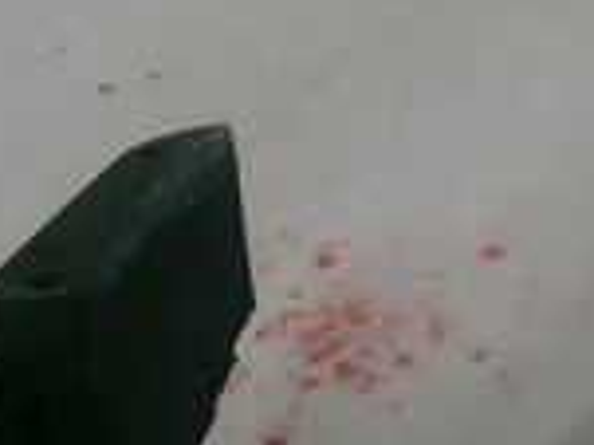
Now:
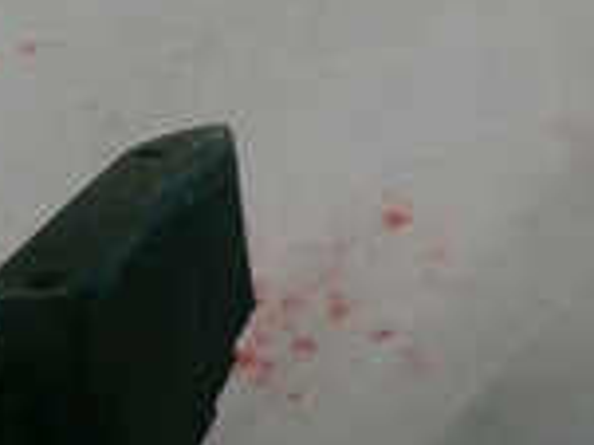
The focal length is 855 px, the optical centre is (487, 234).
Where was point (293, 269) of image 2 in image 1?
[396, 292]
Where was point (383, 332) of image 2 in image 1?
[479, 354]
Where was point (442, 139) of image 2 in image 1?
[537, 183]
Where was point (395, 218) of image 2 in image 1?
[492, 251]
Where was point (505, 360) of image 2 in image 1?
[593, 385]
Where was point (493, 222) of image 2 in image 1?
[584, 260]
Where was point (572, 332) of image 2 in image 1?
out of view
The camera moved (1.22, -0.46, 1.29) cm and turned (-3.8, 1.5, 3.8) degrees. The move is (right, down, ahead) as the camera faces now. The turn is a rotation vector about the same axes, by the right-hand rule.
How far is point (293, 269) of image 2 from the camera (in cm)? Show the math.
Match in image 1: (396, 292)
Lens distortion: small
With the camera's turn undone = (396, 292) rotated by (3.8, -1.5, -3.8) degrees = (376, 242)
Disparity in x = 376 − 293 = 83 px
Pixels from centre = 376 − 487 = -111 px
Depth = (focal length × move right − pixels from centre × move ahead) ÷ disparity = (855 × 1.22 − (-111) × 1.29) ÷ 83 = (1043.1 − (-143.19)) ÷ 83 = 1186.29 ÷ 83 = 14.3 cm
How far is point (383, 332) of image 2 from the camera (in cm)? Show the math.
Match in image 1: (479, 354)
Lens distortion: small
With the camera's turn undone = (479, 354) rotated by (3.8, -1.5, -3.8) degrees = (463, 298)
Disparity in x = 463 − 383 = 80 px
Pixels from centre = 463 − 487 = -24 px
Depth = (focal length × move right − pixels from centre × move ahead) ÷ disparity = (855 × 1.22 − (-24) × 1.29) ÷ 80 = (1043.1 − (-30.96)) ÷ 80 = 1074.06 ÷ 80 = 13.4 cm
